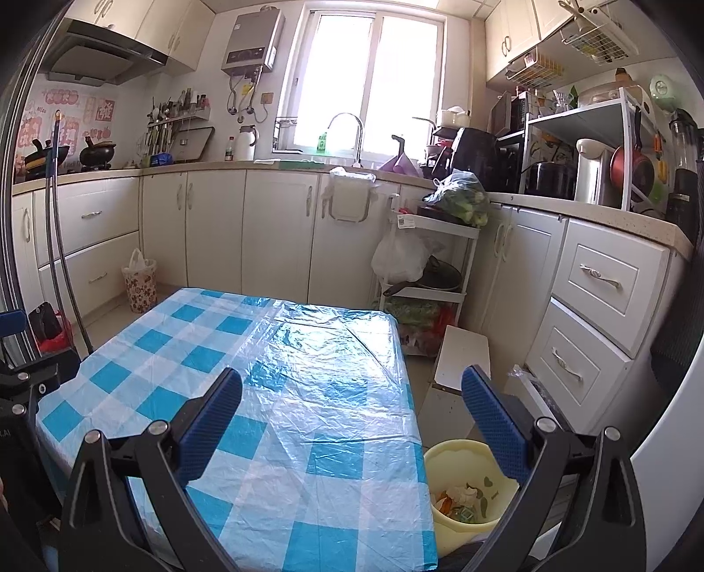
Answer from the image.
Please tell me the depth of pixel <265, 217> as seen from the camera. Roughly is fine. -> 1.2m
Please tell me the depth of pixel <155, 240> as seen from the camera. Roughly is fine. -> 1.3m
what depth is pixel <546, 218> at
Roughly is fine. -> 0.6m
Can you tell how far pixel <307, 135> is from the camera? Roughly is fine. -> 1.6m
Which is closer: pixel <339, 350>, pixel <184, 156>? -> pixel <339, 350>
From where this photo was taken, how far away is pixel <352, 65>? Roughly is fine. -> 1.4m
